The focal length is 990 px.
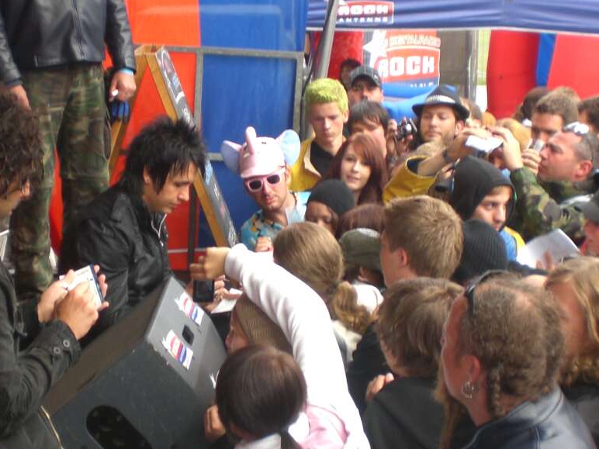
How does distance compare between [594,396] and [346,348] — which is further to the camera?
[346,348]

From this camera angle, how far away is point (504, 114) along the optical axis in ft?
48.0

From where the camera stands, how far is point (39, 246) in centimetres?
450

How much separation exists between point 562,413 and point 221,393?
3.40 ft

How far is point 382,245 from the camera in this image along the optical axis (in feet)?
12.2

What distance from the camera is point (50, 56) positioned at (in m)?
4.47

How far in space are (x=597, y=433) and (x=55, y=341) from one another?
1.44 m

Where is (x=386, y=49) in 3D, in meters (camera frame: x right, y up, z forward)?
(1.50, 3.01, 17.00)

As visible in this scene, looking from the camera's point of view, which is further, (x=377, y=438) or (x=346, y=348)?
(x=346, y=348)

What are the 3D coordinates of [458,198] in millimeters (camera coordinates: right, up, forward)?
(690, 114, 4294)

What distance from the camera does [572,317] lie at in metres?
2.70

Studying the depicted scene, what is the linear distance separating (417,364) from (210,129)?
4015 mm

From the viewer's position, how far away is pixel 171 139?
4.02 meters

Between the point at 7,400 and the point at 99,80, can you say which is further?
the point at 99,80

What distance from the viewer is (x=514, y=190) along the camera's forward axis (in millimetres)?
4464

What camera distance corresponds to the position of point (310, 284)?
3.71 meters

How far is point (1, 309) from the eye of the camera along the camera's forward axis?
7.77ft

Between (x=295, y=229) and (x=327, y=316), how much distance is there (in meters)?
0.65

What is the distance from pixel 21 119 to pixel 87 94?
2166mm

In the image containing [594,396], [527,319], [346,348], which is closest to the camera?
[527,319]

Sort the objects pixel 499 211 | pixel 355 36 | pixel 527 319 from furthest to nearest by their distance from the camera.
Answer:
pixel 355 36 → pixel 499 211 → pixel 527 319

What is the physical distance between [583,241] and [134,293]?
2117 mm

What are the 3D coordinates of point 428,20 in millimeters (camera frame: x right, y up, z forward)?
(1154, 1823, 8861)
